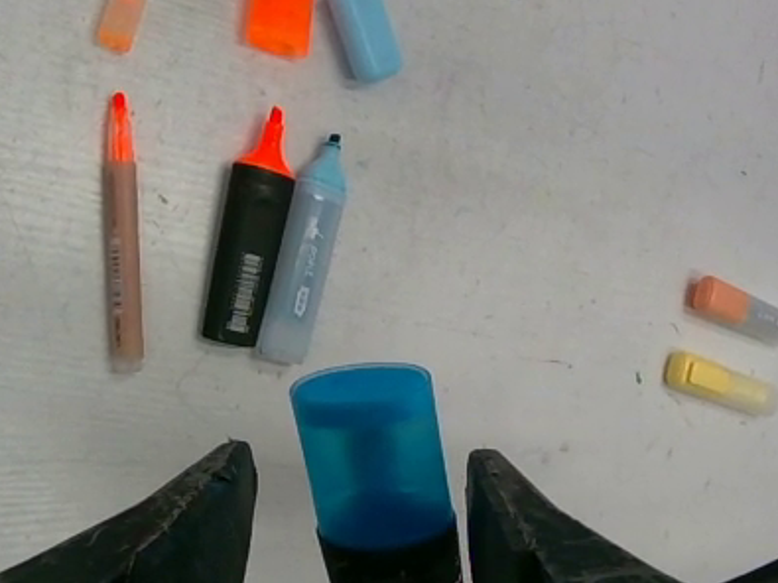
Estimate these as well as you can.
- What advance is still needed to bring the fingertips level with the blue cap near (357,10)?
- 24.9 centimetres
- Is the gripper's aim off the blue cap near (357,10) by no more than 4.9 centimetres? Answer yes or no.
- yes
- Which way is the orange cap near (717,300) from the gripper, left or right?
- right
- How far is the blue highlighter near (367,420) from where the picture was taken?
- 13.6 centimetres
- Which direction and how far sideways to align the fingertips with the blue highlighter near (367,420)?
- right by 0.2 centimetres
- By how much should the gripper move forward to bring its tips level with the orange cap near (717,300)?
- 27.2 centimetres
